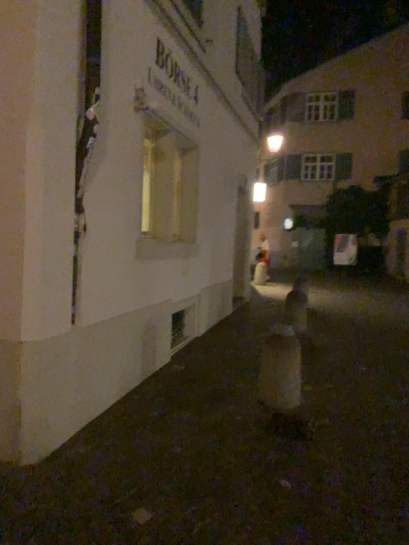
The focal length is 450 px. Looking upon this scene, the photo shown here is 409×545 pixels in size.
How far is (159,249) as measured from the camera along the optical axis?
476 centimetres

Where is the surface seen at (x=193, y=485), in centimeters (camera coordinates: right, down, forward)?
(-6, 131, 271)

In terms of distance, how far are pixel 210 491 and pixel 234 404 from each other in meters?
1.37

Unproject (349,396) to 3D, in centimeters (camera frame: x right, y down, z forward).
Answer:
(143, 127, 446)

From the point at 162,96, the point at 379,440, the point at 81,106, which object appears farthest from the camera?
the point at 162,96

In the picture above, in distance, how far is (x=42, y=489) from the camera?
2541 millimetres

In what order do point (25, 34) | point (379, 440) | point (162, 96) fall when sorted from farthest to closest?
point (162, 96) → point (379, 440) → point (25, 34)

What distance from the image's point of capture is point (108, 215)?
362 centimetres

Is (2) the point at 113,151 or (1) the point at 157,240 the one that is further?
(1) the point at 157,240

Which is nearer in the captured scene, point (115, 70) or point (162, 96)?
point (115, 70)

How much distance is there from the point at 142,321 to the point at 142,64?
2.38 m

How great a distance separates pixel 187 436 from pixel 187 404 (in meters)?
0.60

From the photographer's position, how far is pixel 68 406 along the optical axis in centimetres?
314

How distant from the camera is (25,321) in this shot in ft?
9.04

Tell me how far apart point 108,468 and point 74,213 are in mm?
1678

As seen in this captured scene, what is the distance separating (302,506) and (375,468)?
0.79m

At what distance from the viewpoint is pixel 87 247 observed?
3311 millimetres

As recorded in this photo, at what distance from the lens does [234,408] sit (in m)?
3.91

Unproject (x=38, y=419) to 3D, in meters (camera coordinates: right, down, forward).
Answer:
(-1.03, 0.95, 2.83)

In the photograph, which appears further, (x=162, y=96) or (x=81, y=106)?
(x=162, y=96)

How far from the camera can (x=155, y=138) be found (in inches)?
192

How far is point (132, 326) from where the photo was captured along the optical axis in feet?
13.7

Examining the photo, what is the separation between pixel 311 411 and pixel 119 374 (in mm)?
1714
